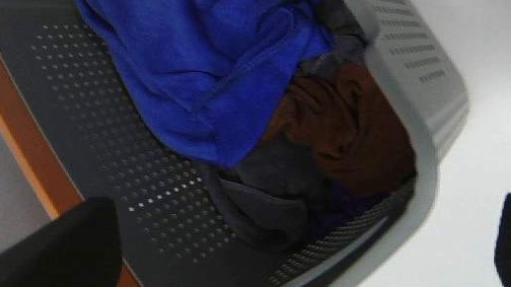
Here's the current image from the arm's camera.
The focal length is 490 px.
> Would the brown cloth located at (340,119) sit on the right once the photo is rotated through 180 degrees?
no
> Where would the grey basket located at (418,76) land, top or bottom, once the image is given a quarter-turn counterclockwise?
top
